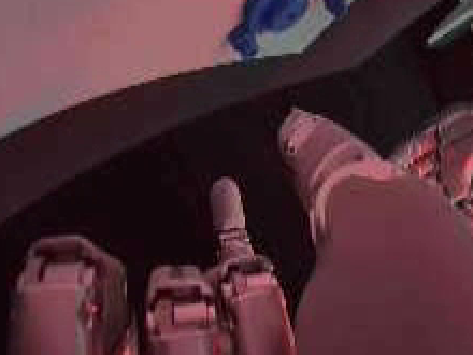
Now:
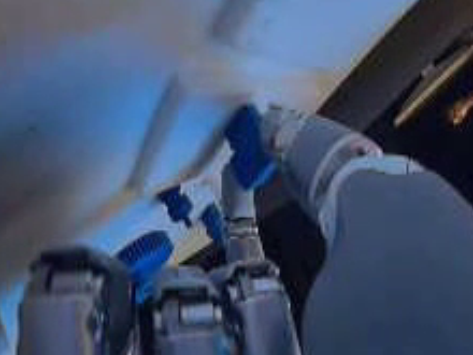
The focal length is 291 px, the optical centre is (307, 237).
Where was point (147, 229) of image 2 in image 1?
out of view
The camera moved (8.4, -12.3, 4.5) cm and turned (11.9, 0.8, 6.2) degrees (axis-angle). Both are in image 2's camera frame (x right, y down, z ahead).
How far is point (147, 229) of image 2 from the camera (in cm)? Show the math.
Match in image 1: out of view, so can't triangulate
Depth by eye ≈ 16.3 cm
